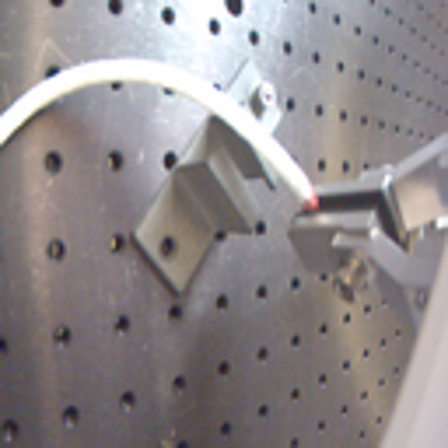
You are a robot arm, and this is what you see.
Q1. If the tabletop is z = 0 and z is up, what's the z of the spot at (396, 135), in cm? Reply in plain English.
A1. It's 0.0 centimetres up.

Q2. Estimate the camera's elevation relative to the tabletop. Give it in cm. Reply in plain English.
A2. The camera is at 13.7 centimetres.

